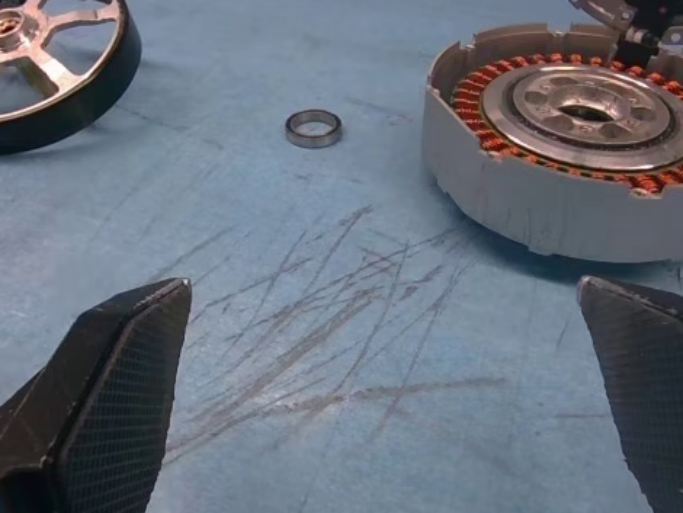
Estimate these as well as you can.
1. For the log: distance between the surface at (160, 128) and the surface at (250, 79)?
52 millimeters
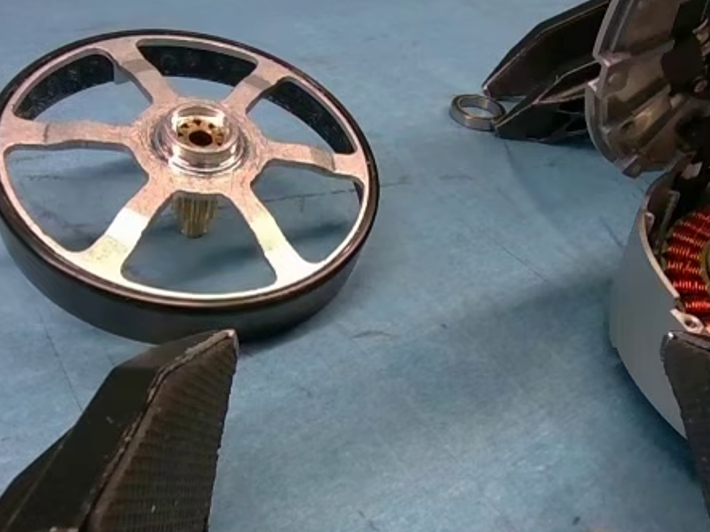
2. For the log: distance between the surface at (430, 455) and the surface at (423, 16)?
247 millimeters
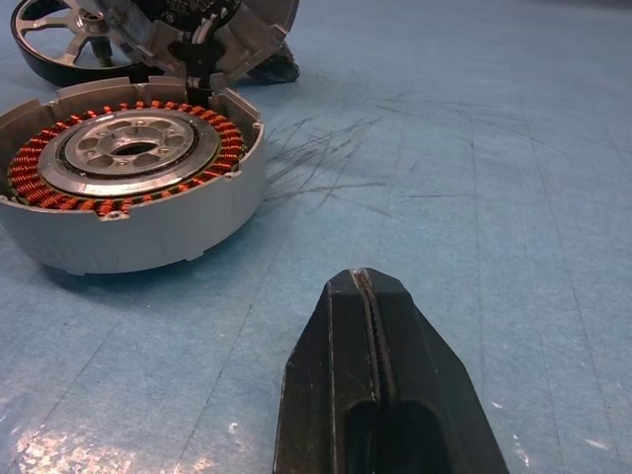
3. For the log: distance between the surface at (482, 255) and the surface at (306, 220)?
72 millimeters
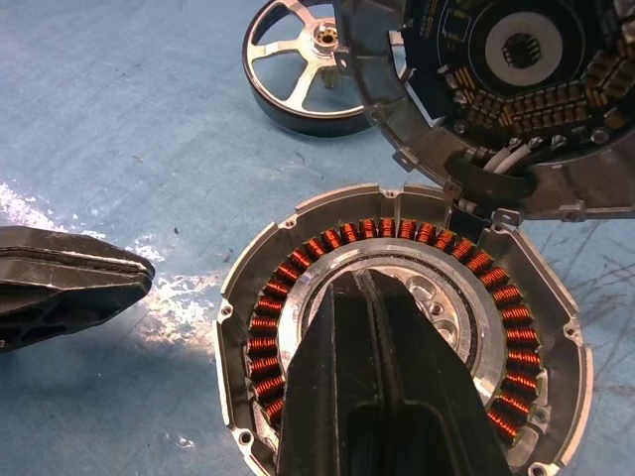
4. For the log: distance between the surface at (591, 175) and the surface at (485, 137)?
27 millimeters
